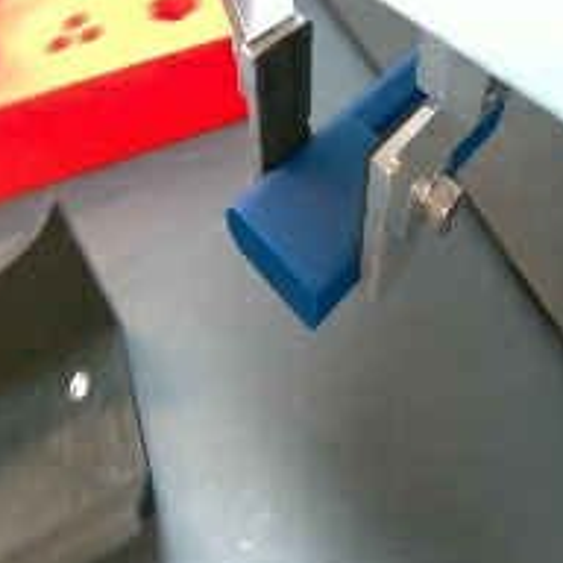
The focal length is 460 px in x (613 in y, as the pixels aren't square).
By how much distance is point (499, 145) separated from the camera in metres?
0.25

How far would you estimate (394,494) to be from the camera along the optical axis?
0.20 m

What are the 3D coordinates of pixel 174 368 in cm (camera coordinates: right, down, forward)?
(-5.6, 3.4, 24.4)

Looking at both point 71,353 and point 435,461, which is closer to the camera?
point 435,461

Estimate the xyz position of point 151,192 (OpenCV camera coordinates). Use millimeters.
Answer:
(-86, -44, 309)

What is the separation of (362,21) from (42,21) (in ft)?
0.75

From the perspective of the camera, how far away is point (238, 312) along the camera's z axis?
10.07 inches

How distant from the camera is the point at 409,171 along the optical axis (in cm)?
10.6

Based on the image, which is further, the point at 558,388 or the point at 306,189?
the point at 558,388

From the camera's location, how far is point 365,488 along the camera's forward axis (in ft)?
0.67

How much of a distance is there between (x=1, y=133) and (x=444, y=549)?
1.004 ft

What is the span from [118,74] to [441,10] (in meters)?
0.26

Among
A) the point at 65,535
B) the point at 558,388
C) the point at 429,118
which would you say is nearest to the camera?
the point at 429,118

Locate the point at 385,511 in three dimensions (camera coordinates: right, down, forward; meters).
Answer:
(0.046, 0.076, 0.197)

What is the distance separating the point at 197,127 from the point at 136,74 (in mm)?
49

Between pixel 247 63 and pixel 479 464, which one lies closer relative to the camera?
pixel 247 63

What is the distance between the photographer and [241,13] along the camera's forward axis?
0.404 ft

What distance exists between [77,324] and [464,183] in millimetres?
225

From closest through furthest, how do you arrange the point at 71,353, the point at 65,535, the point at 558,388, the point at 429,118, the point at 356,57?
the point at 429,118
the point at 65,535
the point at 558,388
the point at 71,353
the point at 356,57

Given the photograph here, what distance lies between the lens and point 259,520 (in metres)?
0.20

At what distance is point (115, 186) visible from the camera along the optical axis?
1.033 feet

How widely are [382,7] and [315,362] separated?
21.7 centimetres

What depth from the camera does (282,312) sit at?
0.25 m
